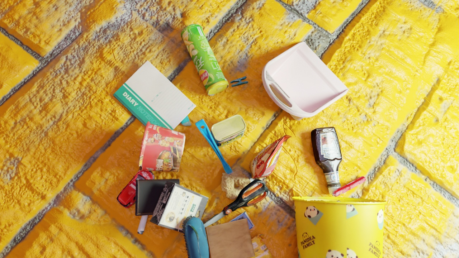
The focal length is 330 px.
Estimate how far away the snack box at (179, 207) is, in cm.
88.3
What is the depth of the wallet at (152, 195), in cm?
90.1
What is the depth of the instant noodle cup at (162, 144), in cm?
90.3
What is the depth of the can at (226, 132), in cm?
94.6
